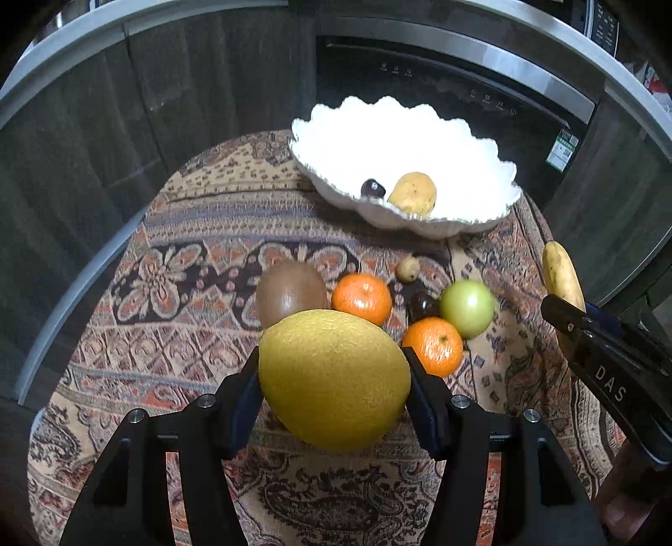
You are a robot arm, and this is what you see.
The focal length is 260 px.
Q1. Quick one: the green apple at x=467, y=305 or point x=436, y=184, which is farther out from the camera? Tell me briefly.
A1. Point x=436, y=184 is further away.

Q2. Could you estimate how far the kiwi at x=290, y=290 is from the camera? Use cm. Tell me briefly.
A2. 16.8 cm or so.

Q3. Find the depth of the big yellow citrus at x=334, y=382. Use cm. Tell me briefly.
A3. The big yellow citrus at x=334, y=382 sits about 7.5 cm away.

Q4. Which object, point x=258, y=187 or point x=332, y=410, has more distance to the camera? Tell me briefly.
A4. Probably point x=258, y=187.

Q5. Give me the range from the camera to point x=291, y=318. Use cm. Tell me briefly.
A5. 9.7 cm.

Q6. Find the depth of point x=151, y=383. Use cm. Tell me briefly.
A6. Approximately 16.9 cm.

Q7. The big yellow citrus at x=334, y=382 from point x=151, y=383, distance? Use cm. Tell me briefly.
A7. 18.9 cm or so.

